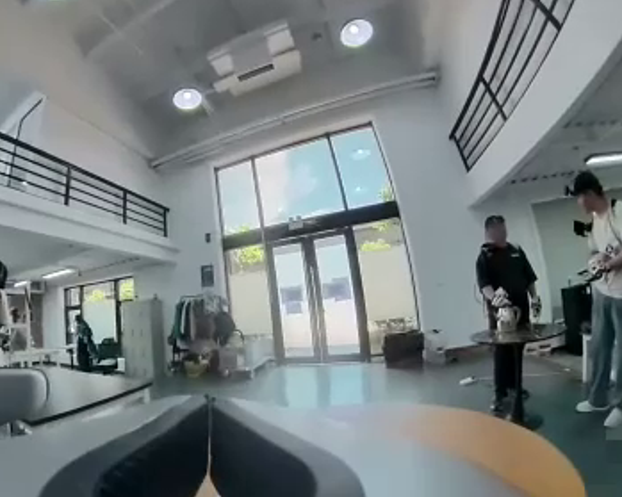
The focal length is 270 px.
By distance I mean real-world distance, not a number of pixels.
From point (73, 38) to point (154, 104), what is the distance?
1894 mm

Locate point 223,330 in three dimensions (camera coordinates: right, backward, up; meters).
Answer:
(-1.384, -4.150, -1.368)

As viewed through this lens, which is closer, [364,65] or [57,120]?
[57,120]

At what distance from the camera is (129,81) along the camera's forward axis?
3.613m

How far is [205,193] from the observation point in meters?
4.959

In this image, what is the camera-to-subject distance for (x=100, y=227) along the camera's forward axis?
2943mm

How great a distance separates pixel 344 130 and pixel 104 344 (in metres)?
6.163

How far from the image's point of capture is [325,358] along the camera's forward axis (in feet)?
14.474

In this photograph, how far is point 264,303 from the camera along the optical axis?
471.2 centimetres

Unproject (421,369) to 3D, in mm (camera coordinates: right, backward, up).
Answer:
(1552, -3547, -1560)

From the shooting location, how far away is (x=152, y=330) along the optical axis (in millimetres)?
4140

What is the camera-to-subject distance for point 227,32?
355.7 cm

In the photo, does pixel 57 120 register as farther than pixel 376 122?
No

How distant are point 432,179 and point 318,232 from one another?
2.020 meters

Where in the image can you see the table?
(521, 465)

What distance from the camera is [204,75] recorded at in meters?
4.186

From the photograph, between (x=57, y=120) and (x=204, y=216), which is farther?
(x=204, y=216)

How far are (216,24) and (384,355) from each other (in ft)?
18.202
